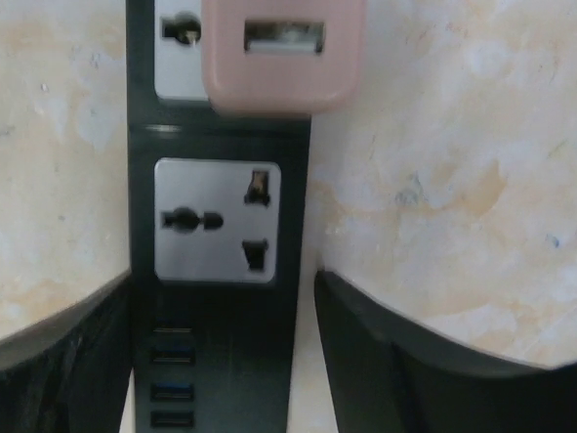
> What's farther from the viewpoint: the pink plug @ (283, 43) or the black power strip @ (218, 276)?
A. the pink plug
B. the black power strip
B.
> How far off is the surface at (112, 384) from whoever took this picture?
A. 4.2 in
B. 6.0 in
A.
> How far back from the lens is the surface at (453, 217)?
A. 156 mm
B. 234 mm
A.
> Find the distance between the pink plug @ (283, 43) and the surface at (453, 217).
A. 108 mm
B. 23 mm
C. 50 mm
A.
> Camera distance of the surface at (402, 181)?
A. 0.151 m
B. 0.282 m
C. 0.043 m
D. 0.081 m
A.
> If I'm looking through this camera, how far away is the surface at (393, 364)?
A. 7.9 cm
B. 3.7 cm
A.
